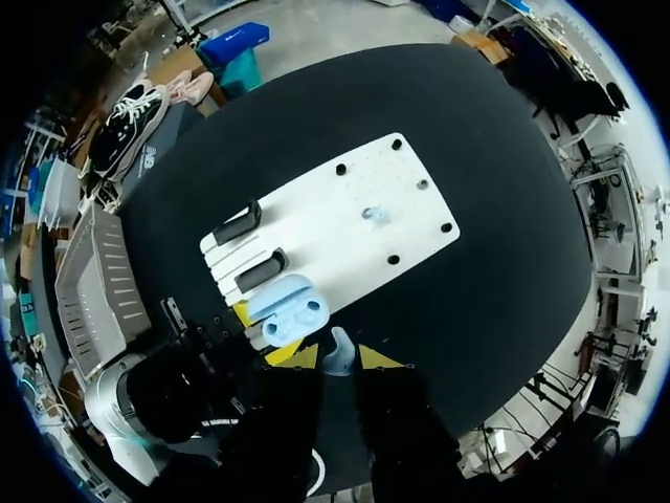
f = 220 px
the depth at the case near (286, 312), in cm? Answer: around 14.2 cm
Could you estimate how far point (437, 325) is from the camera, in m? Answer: around 0.262 m
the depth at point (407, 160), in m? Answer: around 0.247 m
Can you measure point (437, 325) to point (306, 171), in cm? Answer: around 25.7 cm
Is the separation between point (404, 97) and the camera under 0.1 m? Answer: no
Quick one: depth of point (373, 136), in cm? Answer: around 25.2 cm
